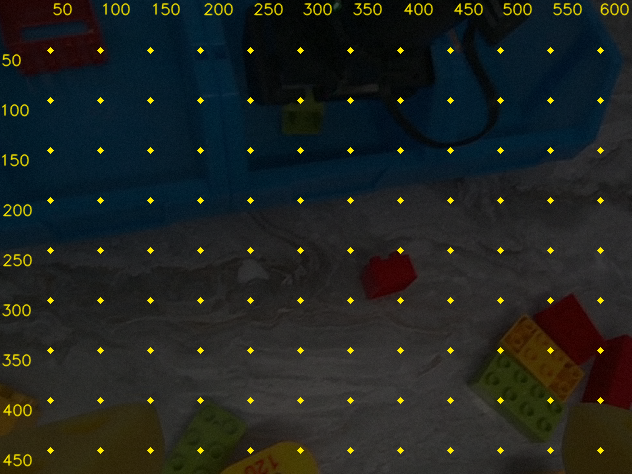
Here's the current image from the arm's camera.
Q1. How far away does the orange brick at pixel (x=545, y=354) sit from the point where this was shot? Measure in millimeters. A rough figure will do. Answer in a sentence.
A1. The orange brick at pixel (x=545, y=354) is at a depth of 366 millimetres.

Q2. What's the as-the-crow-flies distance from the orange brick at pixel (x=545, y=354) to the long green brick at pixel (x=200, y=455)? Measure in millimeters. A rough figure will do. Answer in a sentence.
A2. Between the orange brick at pixel (x=545, y=354) and the long green brick at pixel (x=200, y=455), the distance is 251 millimetres.

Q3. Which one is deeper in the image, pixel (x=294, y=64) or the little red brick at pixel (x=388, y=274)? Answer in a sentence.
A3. Of the little red brick at pixel (x=388, y=274) and pixel (x=294, y=64), the one farther from the camera is the little red brick at pixel (x=388, y=274).

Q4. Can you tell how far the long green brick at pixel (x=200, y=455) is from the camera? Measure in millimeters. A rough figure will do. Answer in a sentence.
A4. Relative to the camera, the long green brick at pixel (x=200, y=455) sits at a depth of 316 millimetres.

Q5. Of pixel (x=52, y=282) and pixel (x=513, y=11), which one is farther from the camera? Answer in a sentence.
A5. Ranking pixel (x=513, y=11) and pixel (x=52, y=282) by depth, the farther comes out as pixel (x=52, y=282).

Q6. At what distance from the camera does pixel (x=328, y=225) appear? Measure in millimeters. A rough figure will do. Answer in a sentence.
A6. The range from the camera to pixel (x=328, y=225) is 401 millimetres.

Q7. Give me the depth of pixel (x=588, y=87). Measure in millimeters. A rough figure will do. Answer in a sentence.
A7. The distance between the lens and pixel (x=588, y=87) is 393 millimetres.

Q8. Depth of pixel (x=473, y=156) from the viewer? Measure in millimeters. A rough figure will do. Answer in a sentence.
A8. In camera coordinates, pixel (x=473, y=156) has a depth of 380 millimetres.

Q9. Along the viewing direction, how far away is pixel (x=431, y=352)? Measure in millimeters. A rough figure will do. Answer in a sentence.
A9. From where the picture was taken, pixel (x=431, y=352) is about 373 millimetres away.

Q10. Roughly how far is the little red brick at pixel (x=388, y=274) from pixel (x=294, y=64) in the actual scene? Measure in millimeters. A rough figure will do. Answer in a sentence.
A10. Taking depth into account, the little red brick at pixel (x=388, y=274) and pixel (x=294, y=64) are 157 millimetres apart.

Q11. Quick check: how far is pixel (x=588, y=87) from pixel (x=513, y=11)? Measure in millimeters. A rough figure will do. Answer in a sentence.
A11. The segment joining pixel (x=588, y=87) and pixel (x=513, y=11) has a length of 243 millimetres.

